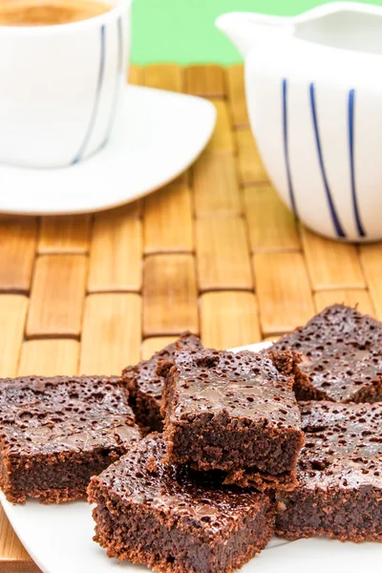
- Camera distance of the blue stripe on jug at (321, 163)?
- 51.6 cm
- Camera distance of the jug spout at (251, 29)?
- 52.1 cm
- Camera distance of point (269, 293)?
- 51.8 cm
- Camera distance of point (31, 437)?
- 41.5 cm
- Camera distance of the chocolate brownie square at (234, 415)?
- 39.7 cm
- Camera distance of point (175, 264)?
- 53.4 cm
